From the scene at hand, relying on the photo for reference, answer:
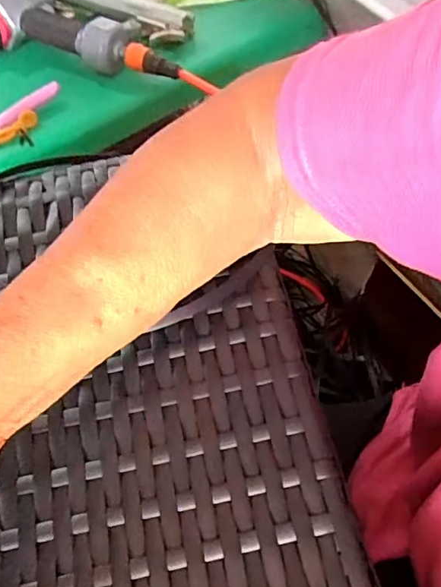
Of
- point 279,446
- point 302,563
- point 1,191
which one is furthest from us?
point 1,191

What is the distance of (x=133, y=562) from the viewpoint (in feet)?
0.756

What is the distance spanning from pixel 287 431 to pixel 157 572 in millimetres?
94

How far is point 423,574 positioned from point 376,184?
0.209 meters

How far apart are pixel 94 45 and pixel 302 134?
0.447 m

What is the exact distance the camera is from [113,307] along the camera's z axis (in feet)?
0.730

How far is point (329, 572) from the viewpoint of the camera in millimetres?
225

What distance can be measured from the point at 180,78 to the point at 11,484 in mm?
472

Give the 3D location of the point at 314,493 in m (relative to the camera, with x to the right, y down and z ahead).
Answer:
(0.046, 0.098, 0.243)

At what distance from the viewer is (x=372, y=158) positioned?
21.6cm

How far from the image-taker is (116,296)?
0.223 meters

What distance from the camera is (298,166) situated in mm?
245

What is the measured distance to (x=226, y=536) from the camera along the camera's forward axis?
23.4cm

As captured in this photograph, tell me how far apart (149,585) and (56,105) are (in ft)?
1.748

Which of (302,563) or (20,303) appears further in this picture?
(302,563)

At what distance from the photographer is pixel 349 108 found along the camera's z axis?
21.9 cm

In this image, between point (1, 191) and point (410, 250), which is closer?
point (410, 250)

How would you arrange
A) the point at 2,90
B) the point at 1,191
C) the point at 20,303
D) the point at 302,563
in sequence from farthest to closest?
1. the point at 2,90
2. the point at 1,191
3. the point at 302,563
4. the point at 20,303

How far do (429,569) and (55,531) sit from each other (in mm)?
199

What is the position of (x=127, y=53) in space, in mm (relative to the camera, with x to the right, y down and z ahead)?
(-102, -261, 583)

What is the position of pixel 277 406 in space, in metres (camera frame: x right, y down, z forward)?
(0.030, 0.060, 0.268)

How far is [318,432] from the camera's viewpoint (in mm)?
259

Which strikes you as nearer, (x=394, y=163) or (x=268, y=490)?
(x=394, y=163)
